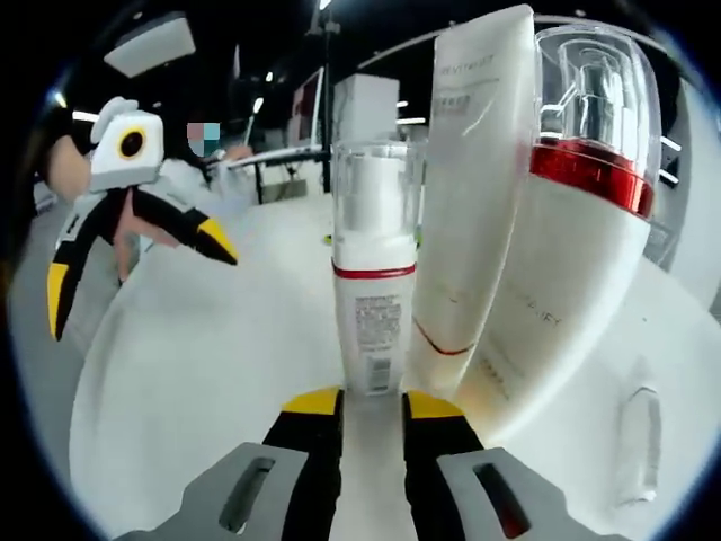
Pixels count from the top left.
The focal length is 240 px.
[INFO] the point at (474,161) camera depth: 68 millimetres
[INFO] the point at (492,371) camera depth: 75 millimetres
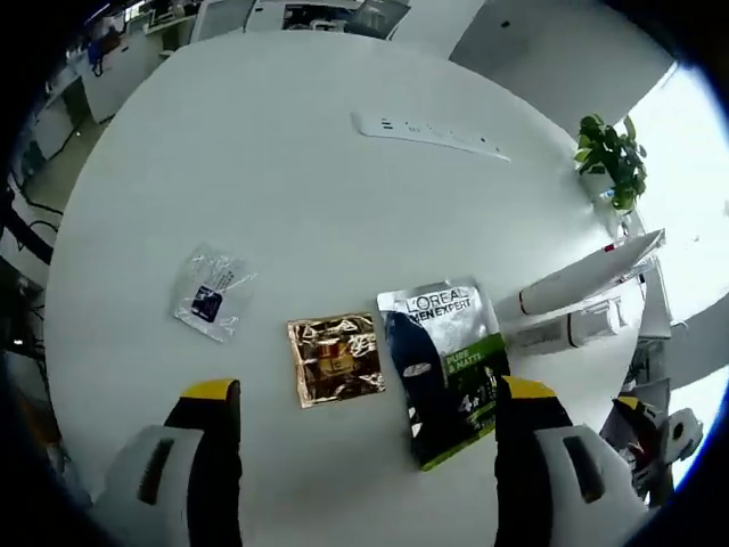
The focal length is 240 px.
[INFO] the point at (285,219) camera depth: 194 millimetres
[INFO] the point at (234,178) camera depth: 193 millimetres
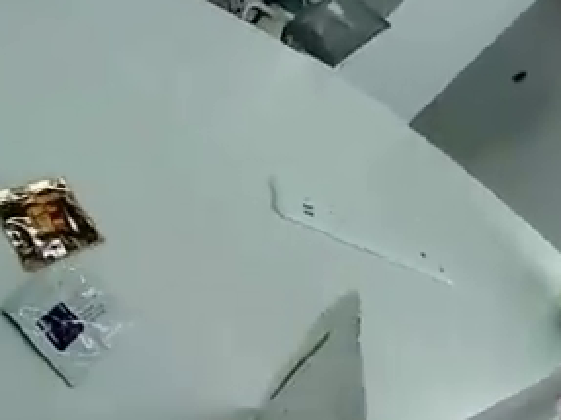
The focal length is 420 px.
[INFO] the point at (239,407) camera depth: 234 millimetres
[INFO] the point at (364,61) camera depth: 2680 millimetres
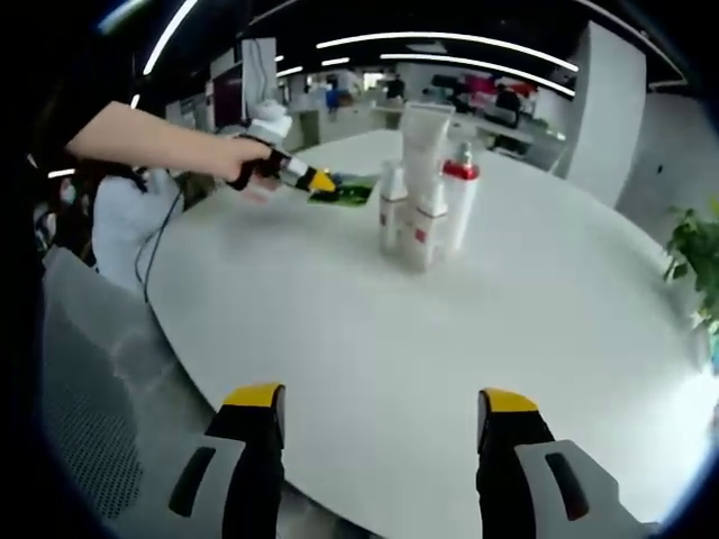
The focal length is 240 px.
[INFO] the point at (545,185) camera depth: 593 millimetres
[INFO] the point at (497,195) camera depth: 475 millimetres
